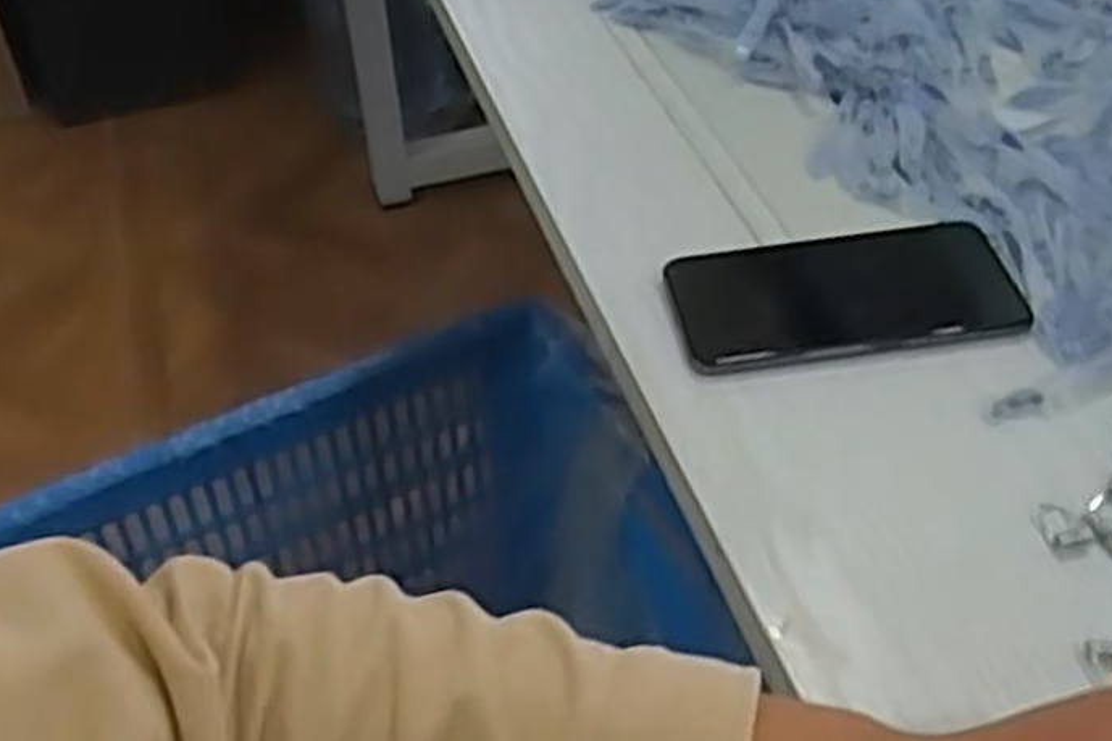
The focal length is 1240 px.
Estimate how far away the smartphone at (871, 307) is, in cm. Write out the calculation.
Edges: (677, 319), (1011, 275)
True size across the line of sight: about 16.1 cm
Size in the image = sqrt((1011 - 677)^2 + (319 - 275)^2) = 337 px
Distance = focal length * true size / size in the image = 1240 * 16.1 / 337 = 59.2 cm
